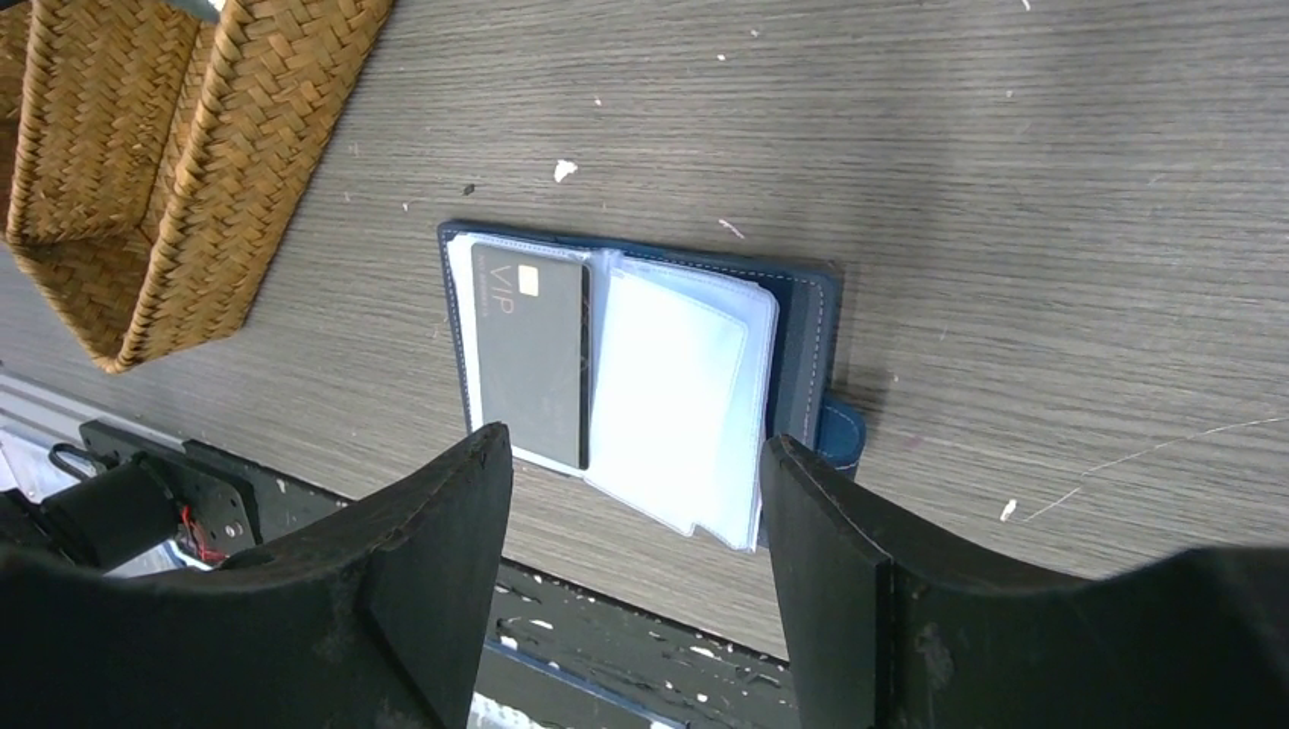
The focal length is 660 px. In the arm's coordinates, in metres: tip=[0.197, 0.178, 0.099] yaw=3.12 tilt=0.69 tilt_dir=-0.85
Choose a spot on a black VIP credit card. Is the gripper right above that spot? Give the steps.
Black VIP credit card: pixel (529, 287)
Spot straight below the gripper: (743, 350)
Error right in the picture ≈ -0.086 m
Error up in the picture ≈ 0.007 m
Picture right, in the arm's axes = (cos(yaw), sin(yaw)) = (cos(3.12), sin(3.12)) = (-1.000, 0.022)
Picture up, in the arm's axes = (-sin(yaw), cos(yaw)) = (-0.022, -1.000)
Move = error right * picture right + error up * picture up = -0.086 * (-1.000, 0.022) + 0.007 * (-0.022, -1.000) = (0.086, -0.009) m
New position = tip + move = (0.197, 0.178) + (0.086, -0.009) = (0.283, 0.169) m
Length of the move = sqrt(0.086^2 + (-0.009)^2) = 0.086 m
Lined up (within 0.02 m)? 0.086 >= 0.02, so no
